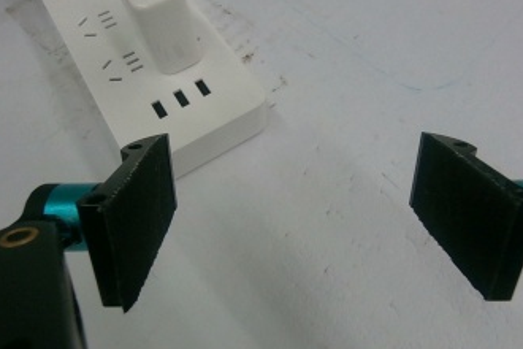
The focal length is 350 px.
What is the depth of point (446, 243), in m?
0.097
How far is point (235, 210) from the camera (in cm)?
20.1
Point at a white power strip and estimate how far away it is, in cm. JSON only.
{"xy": [200, 105], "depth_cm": 19.6}
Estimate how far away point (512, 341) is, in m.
0.173
